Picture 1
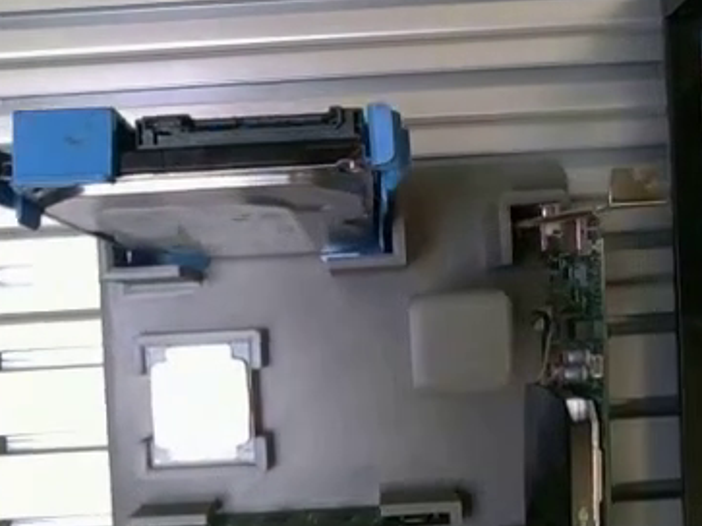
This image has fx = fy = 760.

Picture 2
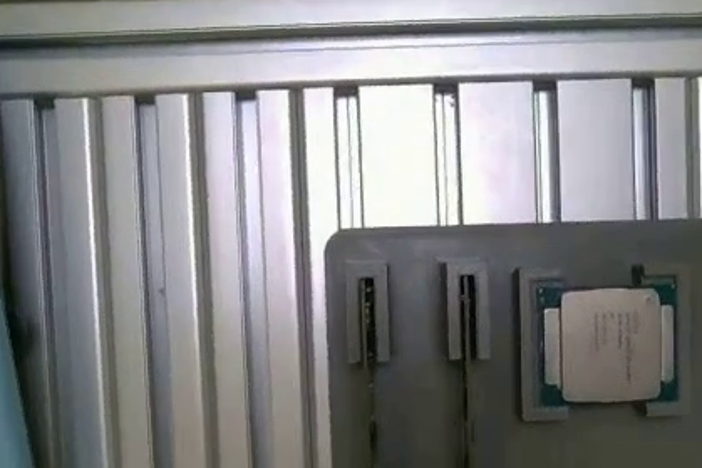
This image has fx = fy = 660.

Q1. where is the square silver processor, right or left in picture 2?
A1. Right.

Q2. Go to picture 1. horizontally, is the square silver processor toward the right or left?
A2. Left.

